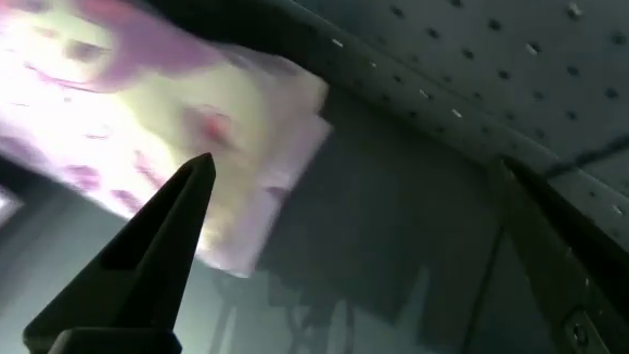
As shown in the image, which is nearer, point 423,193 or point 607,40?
point 607,40

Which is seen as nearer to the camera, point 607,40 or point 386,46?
point 607,40

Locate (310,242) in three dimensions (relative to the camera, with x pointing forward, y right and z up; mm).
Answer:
(240, -2, -44)

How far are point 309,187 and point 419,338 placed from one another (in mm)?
125

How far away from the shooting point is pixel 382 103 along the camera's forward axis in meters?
0.274

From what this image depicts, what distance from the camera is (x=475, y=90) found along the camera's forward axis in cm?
22.7

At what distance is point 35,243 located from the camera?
212 mm

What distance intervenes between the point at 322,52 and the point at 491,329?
0.232 m

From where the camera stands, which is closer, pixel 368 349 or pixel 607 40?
pixel 607 40

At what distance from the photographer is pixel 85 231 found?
8.45 inches

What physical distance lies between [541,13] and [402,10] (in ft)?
0.234

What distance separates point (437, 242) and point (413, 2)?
16.2 centimetres

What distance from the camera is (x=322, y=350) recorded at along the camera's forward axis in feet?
0.717

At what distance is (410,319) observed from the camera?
0.779ft

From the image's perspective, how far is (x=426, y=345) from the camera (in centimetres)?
23.4

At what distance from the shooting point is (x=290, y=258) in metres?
0.233

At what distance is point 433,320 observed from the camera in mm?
241

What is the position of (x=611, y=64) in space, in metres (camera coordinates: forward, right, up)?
(0.179, 0.153, 0.058)

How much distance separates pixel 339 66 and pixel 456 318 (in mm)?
197

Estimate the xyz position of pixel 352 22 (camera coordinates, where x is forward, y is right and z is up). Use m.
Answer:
(0.228, 0.025, 0.099)

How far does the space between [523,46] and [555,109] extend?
0.048 meters
